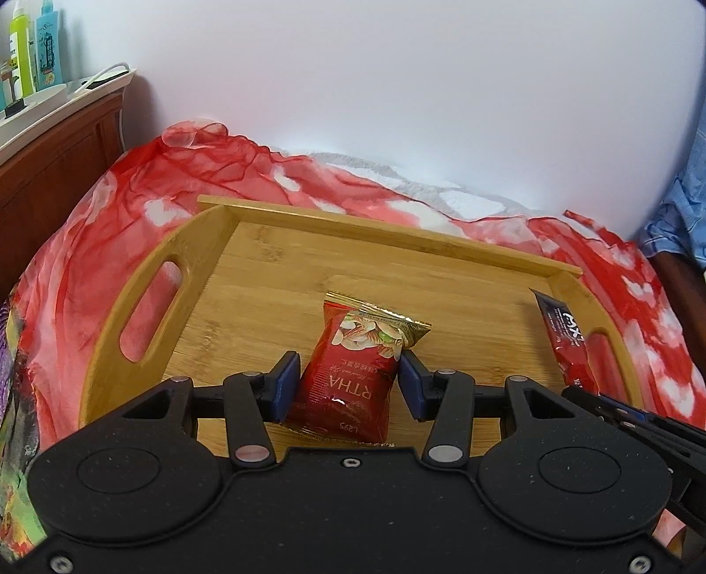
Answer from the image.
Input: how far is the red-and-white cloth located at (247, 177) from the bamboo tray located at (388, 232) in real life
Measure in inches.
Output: about 7.2 inches
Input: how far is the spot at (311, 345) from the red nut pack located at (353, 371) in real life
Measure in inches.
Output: about 2.8 inches
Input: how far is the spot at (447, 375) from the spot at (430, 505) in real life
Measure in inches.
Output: about 2.3 inches
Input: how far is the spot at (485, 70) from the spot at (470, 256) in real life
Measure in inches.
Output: about 11.4 inches
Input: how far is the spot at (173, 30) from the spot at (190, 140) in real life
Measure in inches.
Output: about 7.5 inches
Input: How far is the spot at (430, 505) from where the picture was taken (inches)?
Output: about 1.8 inches
